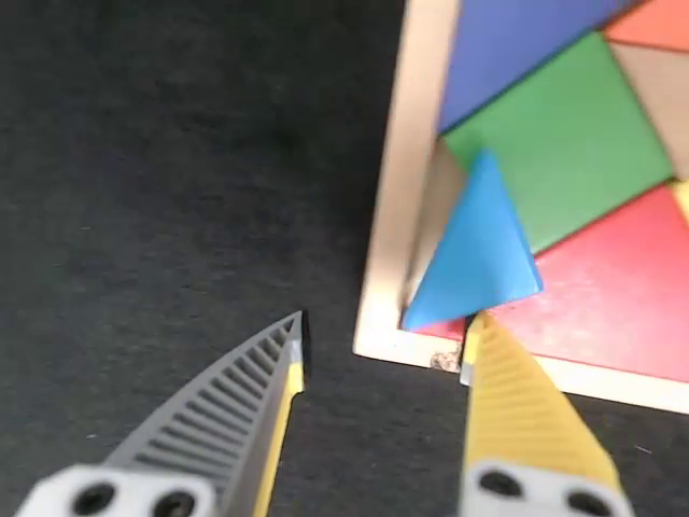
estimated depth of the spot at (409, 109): 0.108 m
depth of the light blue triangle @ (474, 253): 0.111 m
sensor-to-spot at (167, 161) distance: 0.125 m
